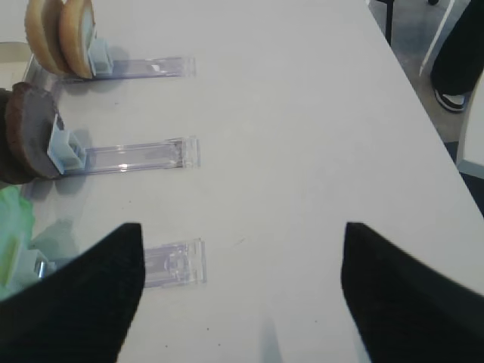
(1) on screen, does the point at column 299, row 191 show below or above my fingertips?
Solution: above
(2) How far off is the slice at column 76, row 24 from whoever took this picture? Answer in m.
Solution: 0.358
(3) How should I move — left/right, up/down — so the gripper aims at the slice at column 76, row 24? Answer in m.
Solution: left 0.159 and up 0.066
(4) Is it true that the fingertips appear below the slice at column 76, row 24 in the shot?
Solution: yes
